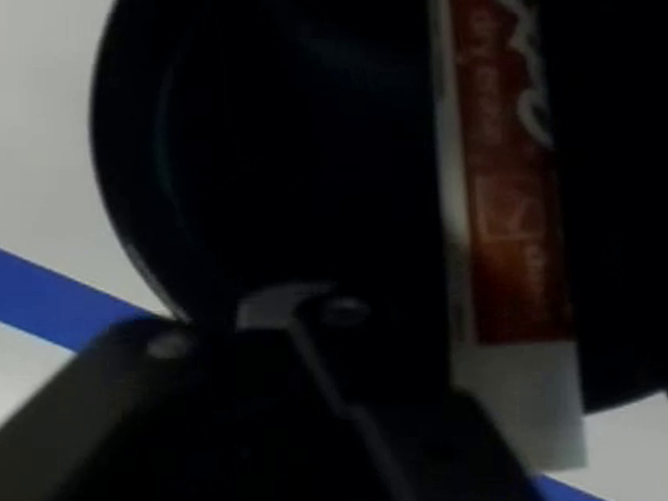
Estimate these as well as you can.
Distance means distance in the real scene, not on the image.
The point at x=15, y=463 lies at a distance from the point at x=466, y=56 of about nine centimetres.
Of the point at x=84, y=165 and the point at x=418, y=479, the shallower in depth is the point at x=418, y=479.
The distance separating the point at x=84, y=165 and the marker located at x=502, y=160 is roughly thirteen centimetres.
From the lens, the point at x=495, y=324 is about seventeen centimetres away.
